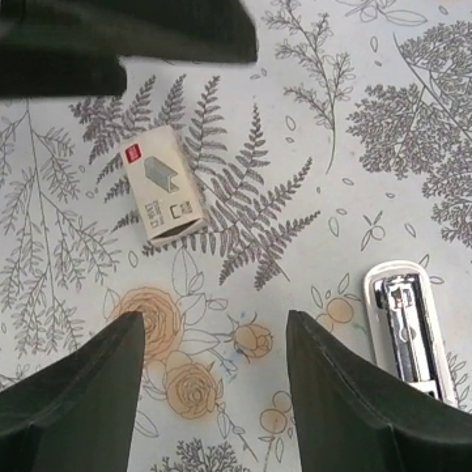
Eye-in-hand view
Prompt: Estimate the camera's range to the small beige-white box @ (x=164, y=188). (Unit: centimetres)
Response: about 26.4 centimetres

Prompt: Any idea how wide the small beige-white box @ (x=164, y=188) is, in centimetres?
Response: about 3.2 centimetres

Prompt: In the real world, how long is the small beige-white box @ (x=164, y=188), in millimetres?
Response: about 59 millimetres

